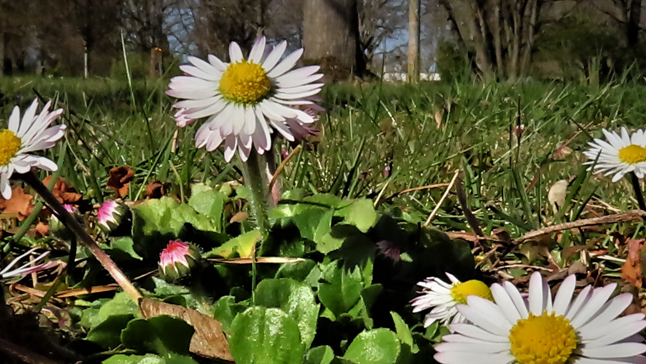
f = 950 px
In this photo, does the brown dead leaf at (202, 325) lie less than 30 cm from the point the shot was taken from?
yes
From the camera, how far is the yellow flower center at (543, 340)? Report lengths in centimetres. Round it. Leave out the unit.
11
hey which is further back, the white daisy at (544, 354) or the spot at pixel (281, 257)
spot at pixel (281, 257)
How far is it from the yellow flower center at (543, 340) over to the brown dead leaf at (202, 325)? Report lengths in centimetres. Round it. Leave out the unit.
6
